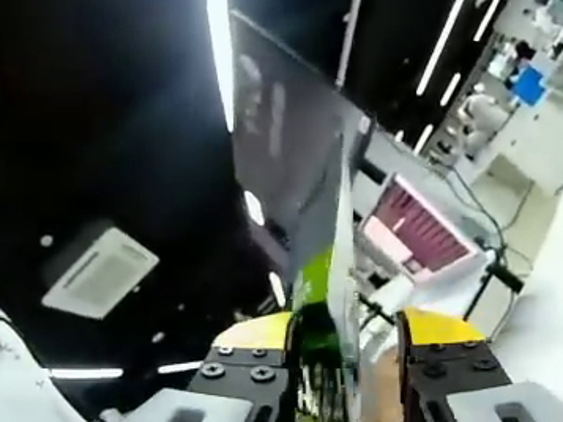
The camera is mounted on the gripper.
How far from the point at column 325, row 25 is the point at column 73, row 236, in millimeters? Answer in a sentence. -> The distance of the point at column 73, row 236 from the point at column 325, row 25 is about 2905 millimeters.
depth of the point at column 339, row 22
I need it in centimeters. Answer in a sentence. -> The distance between the lens and the point at column 339, row 22 is 281.3 centimeters.
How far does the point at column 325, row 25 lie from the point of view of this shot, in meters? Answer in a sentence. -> The point at column 325, row 25 appears at a camera distance of 2.753 meters.
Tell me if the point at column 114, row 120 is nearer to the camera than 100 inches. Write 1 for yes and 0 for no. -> 1
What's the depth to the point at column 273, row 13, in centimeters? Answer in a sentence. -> Relative to the camera, the point at column 273, row 13 sits at a depth of 231.8 centimeters.
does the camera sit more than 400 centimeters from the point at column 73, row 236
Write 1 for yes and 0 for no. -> 0
